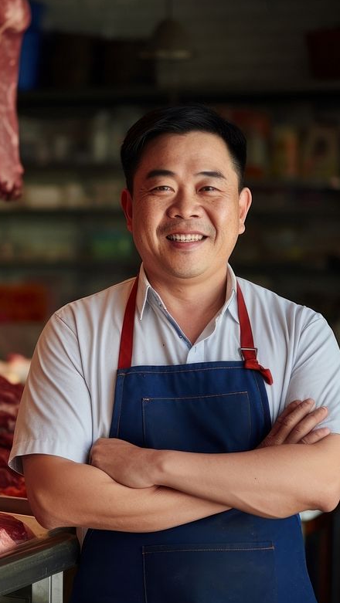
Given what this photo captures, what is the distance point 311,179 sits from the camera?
6.07 metres

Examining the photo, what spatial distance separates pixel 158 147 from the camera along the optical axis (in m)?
1.88

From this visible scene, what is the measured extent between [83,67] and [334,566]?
3.87 metres

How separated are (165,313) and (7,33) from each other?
1.64m

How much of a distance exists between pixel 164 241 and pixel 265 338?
279 mm

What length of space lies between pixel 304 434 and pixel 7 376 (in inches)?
83.9

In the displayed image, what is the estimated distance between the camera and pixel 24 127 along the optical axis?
6.75 m

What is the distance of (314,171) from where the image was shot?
6.08 m

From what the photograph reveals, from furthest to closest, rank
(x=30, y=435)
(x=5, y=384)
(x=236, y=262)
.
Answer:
(x=236, y=262)
(x=5, y=384)
(x=30, y=435)

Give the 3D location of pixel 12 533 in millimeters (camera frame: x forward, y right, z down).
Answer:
(1924, -308, 454)

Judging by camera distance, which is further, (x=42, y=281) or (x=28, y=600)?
(x=42, y=281)

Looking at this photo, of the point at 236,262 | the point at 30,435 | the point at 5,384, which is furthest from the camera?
the point at 236,262

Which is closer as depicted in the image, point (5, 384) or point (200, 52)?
point (5, 384)

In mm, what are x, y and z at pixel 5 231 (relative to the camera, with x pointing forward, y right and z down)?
(6860, -1153, -494)

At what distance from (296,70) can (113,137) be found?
1298 mm

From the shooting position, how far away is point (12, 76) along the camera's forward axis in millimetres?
3230

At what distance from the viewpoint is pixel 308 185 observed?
6095 millimetres

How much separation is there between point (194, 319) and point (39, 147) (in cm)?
487

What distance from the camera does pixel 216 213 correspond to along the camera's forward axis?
72.8 inches

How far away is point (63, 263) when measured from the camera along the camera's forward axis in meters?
6.72

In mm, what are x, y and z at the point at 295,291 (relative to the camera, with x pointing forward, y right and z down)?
(6299, 813, -65)

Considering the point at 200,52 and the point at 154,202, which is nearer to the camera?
the point at 154,202

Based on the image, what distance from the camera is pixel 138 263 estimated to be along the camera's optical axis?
21.6ft
